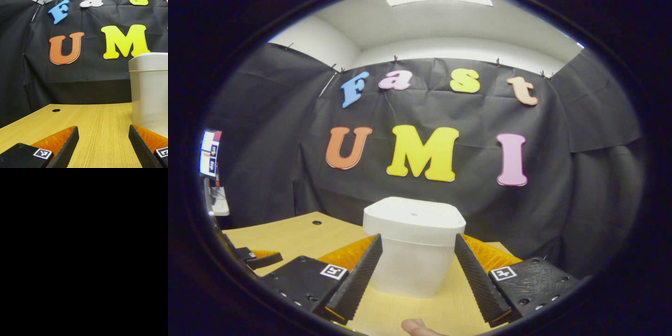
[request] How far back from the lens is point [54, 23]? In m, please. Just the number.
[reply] 0.795
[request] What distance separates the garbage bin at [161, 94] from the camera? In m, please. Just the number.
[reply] 0.205
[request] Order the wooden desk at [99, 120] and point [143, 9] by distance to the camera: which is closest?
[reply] wooden desk at [99, 120]
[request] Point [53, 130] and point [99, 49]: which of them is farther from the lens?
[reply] point [99, 49]
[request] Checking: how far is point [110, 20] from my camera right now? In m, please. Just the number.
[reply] 0.670
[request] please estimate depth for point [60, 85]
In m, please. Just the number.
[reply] 0.774
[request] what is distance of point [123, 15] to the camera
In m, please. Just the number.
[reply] 0.642
